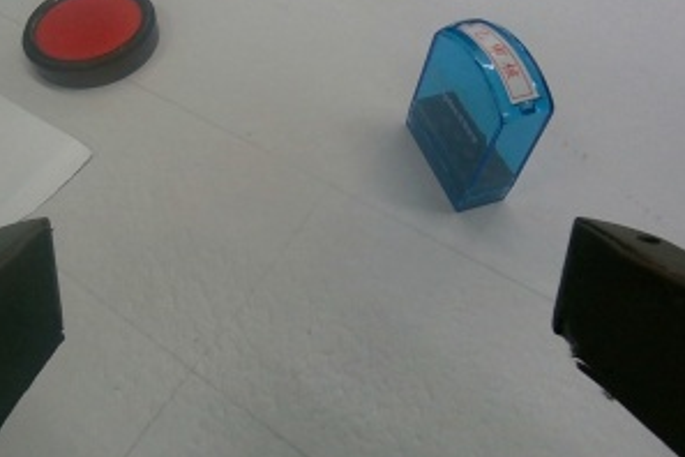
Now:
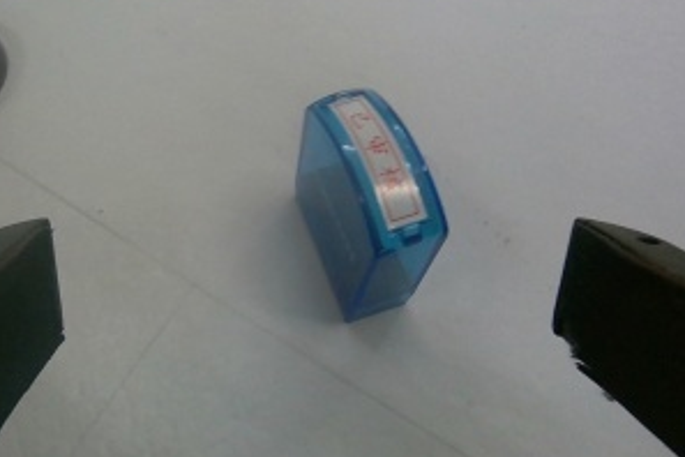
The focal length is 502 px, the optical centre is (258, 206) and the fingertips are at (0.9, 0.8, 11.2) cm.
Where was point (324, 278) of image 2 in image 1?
[435, 181]
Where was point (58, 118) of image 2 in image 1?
[206, 69]
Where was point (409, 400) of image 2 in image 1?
[512, 266]
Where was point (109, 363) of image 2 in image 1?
[269, 239]
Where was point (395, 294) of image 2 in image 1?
[499, 186]
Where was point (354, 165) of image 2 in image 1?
[482, 62]
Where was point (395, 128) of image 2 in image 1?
[510, 40]
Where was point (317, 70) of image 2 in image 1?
[417, 31]
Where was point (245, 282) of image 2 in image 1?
[371, 184]
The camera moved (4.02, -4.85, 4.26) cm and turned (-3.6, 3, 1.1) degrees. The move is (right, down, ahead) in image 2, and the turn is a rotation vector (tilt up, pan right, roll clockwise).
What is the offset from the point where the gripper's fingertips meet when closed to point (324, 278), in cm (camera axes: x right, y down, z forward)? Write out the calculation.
Match in image 1: (435, 181)
Lens distortion: small
With the camera's turn undone = (435, 181) rotated by (3.6, -3, -1.1) degrees = (406, 147)
Disparity in y = 147 - 278 = -131 px
Pixels from centre = 147 - 206 = -59 px
Depth = (focal length · move down - pixels from centre · move ahead) / disparity = (502 · (-4.85) - (-59) · 4.26) / (-131) = (-2434.7 - (-251.34)) / (-131) = -2183.36 / (-131) = 16.7 cm
Right of the camera = (x - centre x) · depth / focal length = (324 - 258) · 16.7 / 502 = 2.2 cm
Down from the camera = (y - centre y) · depth / focal length = (278 - 206) · 16.7 / 502 = 2.4 cm
From the fingertips = (right, down, depth) - fingertips = (2.2, 2.4, 16.7) - (0.9, 0.8, 11.2) = (1.3, 1.6, 5.5) cm
Is that point where the fingertips would close? no
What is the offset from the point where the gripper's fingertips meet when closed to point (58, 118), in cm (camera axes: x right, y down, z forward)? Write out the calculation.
Match in image 1: (206, 69)
Lens distortion: small
With the camera's turn undone = (206, 69) rotated by (3.6, -3, -1.1) degrees = (175, 35)
Disparity in x = 175 - 58 = 117 px
Pixels from centre = 175 - 258 = -83 px
Depth = (focal length · move right - pixels from centre · move ahead) / disparity = (502 · 4.02 - (-83) · 4.26) / 117 = (2018.04 - (-353.58)) / 117 = 2371.62 / 117 = 20.3 cm
Right of the camera = (x - centre x) · depth / focal length = (58 - 258) · 20.3 / 502 = -8.1 cm
Down from the camera = (y - centre y) · depth / focal length = (118 - 206) · 20.3 / 502 = -3.6 cm
From the fingertips = (right, down, depth) - fingertips = (-8.1, -3.6, 20.3) - (0.9, 0.8, 11.2) = (-9.0, -4.4, 9.1) cm
Is that point where the fingertips would close? no
